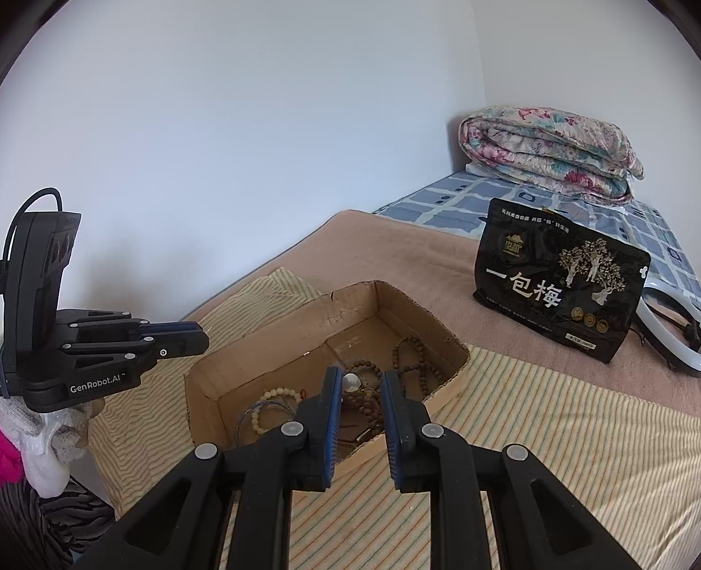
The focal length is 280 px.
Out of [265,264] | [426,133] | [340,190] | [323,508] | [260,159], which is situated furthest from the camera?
[426,133]

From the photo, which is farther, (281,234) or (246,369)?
(281,234)

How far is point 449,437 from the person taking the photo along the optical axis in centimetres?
7.0

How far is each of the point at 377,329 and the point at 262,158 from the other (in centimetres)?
39.5

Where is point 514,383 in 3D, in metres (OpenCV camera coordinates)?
(0.182, 0.107, 0.259)

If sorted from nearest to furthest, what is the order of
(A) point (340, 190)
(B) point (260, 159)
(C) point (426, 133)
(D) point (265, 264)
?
(B) point (260, 159) → (D) point (265, 264) → (A) point (340, 190) → (C) point (426, 133)

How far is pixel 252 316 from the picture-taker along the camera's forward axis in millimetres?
418

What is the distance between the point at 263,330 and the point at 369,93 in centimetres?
65.9

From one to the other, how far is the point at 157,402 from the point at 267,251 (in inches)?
14.75

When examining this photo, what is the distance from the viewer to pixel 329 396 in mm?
95

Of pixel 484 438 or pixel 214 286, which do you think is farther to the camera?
pixel 214 286

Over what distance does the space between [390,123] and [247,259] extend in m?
0.553

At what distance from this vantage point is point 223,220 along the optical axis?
48.2 centimetres

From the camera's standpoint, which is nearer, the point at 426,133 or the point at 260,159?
the point at 260,159

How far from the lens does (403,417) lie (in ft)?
0.273

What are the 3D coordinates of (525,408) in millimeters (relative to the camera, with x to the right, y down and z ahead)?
(183, 126, 231)

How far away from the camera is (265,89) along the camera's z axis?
433 millimetres

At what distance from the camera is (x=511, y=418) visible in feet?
0.745

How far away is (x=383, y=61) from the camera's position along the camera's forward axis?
0.604 m

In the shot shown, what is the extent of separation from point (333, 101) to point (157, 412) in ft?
2.272

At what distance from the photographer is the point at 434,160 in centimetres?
94.3

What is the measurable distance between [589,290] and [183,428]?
1.734 feet

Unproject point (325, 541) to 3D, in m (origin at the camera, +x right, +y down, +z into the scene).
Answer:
(-0.023, 0.214, 0.162)
